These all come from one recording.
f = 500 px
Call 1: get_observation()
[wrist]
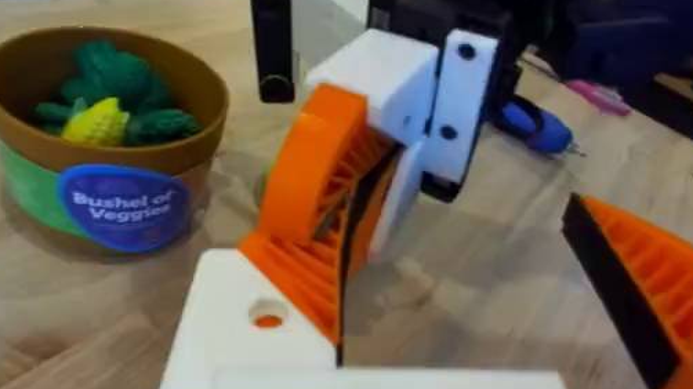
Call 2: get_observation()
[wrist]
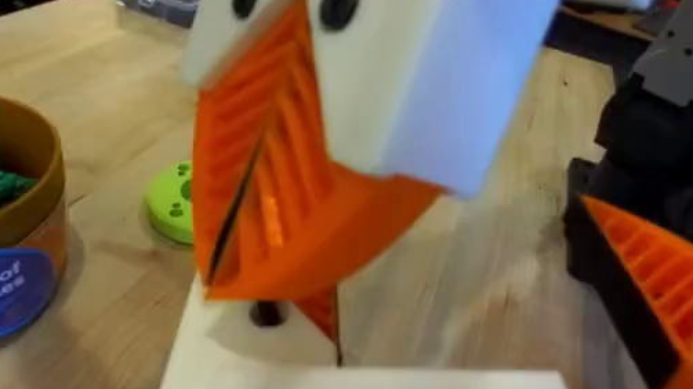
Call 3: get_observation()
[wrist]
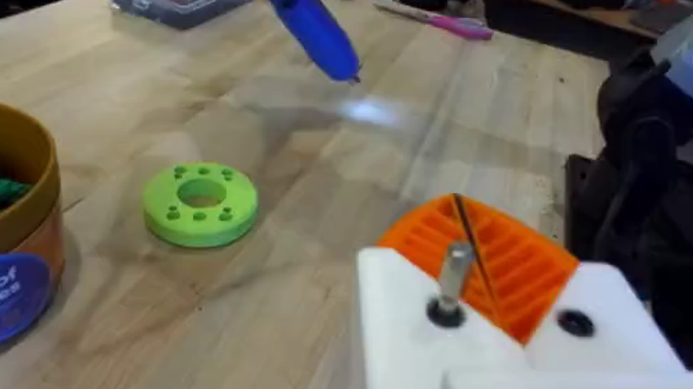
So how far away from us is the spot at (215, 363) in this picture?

30.3 centimeters.

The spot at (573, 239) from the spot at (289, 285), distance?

25.9 centimeters.

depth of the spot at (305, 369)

31.2 centimeters.

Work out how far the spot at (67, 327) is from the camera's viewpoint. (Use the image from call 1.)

27.6 centimeters.

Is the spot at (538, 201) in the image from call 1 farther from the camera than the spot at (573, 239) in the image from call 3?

Yes.

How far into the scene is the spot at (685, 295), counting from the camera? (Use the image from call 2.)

9.9 centimeters.

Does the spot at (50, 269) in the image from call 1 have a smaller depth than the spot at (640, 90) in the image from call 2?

Yes.

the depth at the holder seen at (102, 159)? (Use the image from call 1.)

25.4 centimeters.

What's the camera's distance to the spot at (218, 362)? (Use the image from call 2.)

11.1 centimeters.

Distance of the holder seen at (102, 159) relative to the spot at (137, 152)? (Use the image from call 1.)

1.7 centimeters.

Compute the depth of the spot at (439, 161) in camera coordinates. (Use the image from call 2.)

9.5 centimeters.

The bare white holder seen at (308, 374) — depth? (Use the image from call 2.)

10.6 centimeters.

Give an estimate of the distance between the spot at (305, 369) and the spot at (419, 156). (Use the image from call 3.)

28.5 centimeters.

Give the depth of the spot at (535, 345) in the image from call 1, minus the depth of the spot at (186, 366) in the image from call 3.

8.3 centimeters.

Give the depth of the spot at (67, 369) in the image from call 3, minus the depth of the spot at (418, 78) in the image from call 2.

19.8 centimeters.

